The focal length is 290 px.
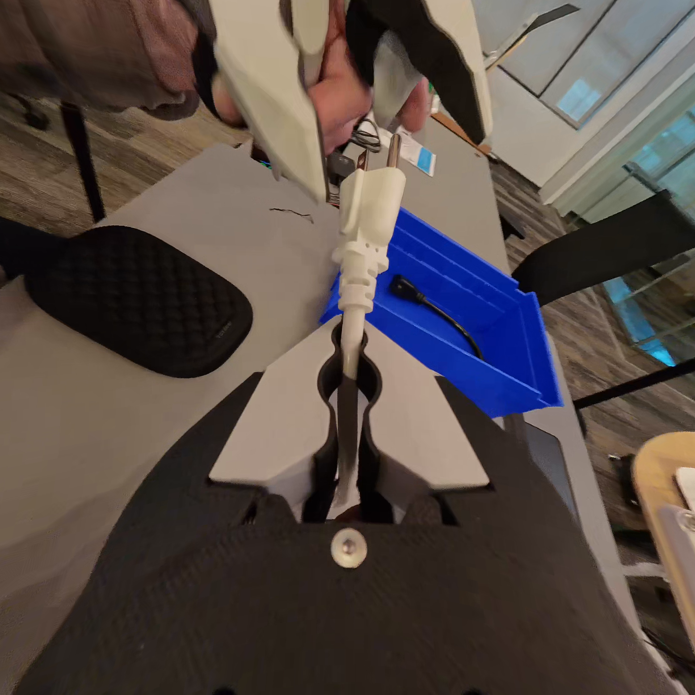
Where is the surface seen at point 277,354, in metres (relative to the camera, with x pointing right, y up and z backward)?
(-0.080, -0.008, -0.332)

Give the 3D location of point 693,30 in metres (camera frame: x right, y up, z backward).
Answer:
(3.684, 3.368, -3.103)

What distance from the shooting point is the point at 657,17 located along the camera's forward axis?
312.4 centimetres

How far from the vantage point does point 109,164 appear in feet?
4.26

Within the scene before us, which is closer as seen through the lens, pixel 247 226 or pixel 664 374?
pixel 247 226

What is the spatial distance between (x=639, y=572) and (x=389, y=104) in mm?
377

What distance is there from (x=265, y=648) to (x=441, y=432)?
0.178 feet

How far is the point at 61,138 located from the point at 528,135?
16.622 ft

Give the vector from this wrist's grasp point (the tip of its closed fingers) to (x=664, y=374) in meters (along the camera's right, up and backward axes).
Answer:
(1.420, -0.136, -1.156)

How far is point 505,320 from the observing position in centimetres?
48.9

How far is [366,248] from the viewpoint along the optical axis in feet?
0.37

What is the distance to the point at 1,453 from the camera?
7.92 inches

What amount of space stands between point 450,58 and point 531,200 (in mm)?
5127

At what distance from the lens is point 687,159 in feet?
12.45

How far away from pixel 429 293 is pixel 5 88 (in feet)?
1.66

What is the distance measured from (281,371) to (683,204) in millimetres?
6441

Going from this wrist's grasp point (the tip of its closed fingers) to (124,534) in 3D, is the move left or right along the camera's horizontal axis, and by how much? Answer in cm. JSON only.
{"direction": "left", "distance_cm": 4.2}

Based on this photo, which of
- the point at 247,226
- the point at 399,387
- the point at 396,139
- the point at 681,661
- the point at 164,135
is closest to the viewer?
the point at 399,387

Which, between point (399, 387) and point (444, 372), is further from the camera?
point (444, 372)

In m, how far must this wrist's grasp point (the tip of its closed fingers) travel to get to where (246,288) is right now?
0.25

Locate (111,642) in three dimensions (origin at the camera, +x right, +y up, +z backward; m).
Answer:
(-0.032, -0.040, -0.040)

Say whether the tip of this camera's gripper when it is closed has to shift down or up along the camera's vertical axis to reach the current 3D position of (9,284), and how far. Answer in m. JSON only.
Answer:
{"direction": "up", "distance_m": 0.040}

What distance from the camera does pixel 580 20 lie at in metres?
3.23

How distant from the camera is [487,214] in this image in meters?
1.03

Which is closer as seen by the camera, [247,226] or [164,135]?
[247,226]

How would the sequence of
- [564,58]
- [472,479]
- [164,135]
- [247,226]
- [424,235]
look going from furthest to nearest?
[564,58]
[164,135]
[424,235]
[247,226]
[472,479]

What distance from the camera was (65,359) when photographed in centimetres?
24.4
